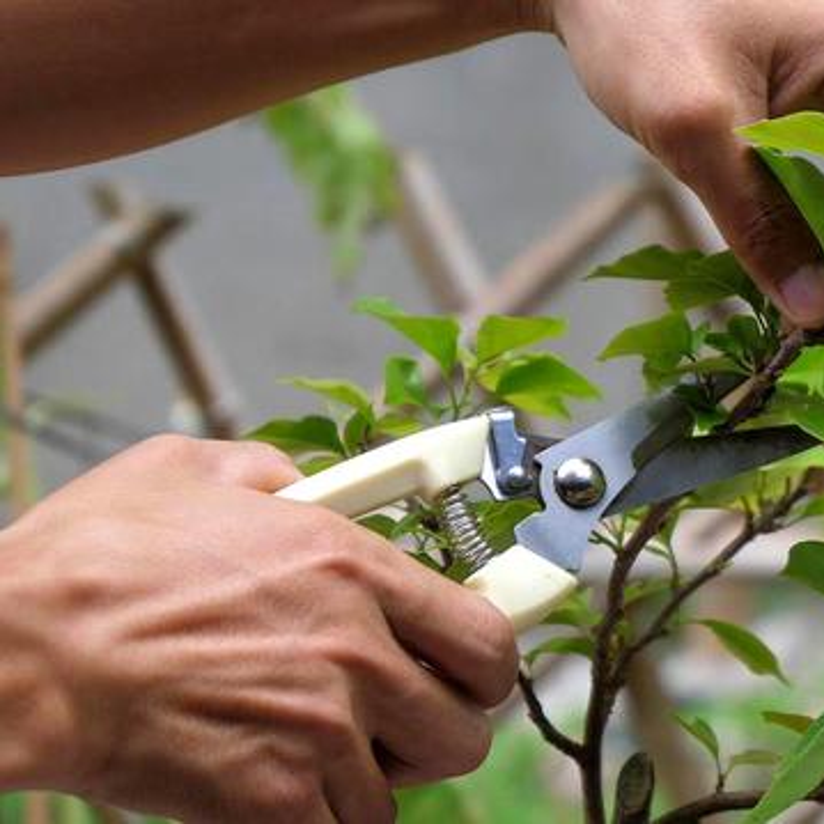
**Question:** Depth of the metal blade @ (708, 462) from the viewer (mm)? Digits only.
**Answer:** 763

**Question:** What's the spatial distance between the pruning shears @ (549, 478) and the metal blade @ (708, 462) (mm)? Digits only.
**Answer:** 41

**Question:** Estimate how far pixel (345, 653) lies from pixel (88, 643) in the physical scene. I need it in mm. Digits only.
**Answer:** 59

